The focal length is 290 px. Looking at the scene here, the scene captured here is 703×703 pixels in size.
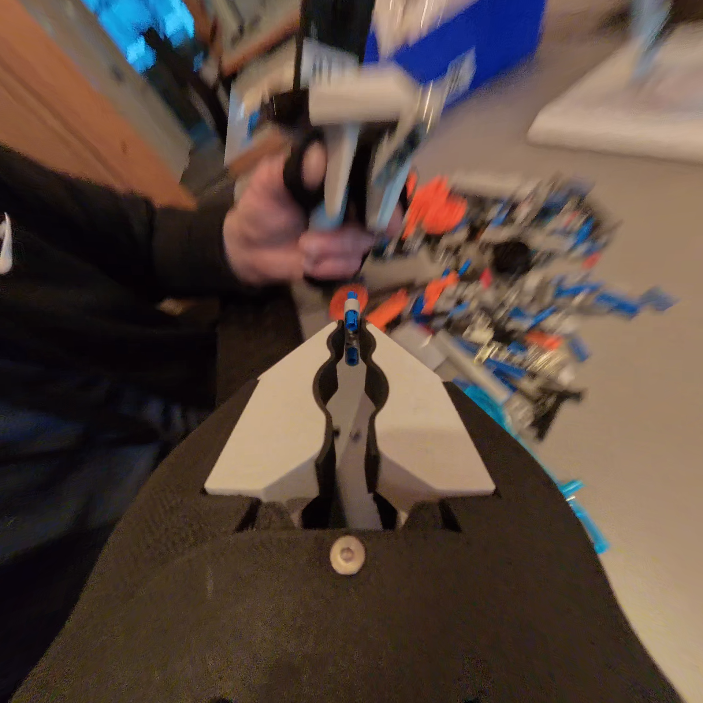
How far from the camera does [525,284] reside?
0.222 metres

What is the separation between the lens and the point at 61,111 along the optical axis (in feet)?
1.511

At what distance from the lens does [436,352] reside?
222mm

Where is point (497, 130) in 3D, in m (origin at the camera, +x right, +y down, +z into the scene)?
(0.178, -0.270, 0.360)

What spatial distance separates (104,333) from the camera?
23.4 cm

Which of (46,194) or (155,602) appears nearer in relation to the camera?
(155,602)

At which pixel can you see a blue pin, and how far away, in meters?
(352, 320), 0.139 meters

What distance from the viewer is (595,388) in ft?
0.570

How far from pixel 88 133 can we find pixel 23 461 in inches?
22.98

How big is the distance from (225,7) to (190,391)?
632.9 cm

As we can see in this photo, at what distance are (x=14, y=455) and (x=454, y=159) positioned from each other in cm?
47.8

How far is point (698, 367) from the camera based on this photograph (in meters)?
0.159

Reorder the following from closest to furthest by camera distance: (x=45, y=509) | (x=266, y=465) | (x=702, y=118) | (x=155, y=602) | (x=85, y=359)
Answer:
(x=155, y=602) < (x=266, y=465) < (x=45, y=509) < (x=85, y=359) < (x=702, y=118)

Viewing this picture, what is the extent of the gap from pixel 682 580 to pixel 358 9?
1.134ft

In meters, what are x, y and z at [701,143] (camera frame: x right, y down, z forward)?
(0.273, -0.162, 0.230)

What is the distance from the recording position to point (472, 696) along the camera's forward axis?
0.037 metres

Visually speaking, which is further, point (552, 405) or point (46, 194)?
point (46, 194)

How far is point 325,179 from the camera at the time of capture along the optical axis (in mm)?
166
